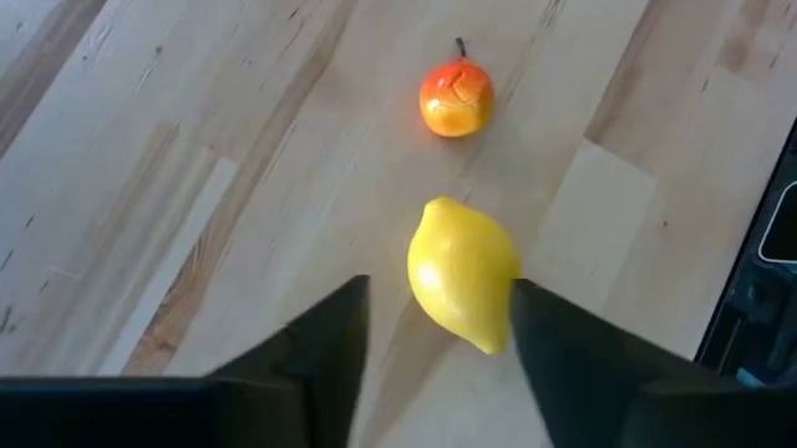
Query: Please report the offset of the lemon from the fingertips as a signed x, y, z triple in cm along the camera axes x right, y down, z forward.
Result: 1.3, -0.7, 3.7
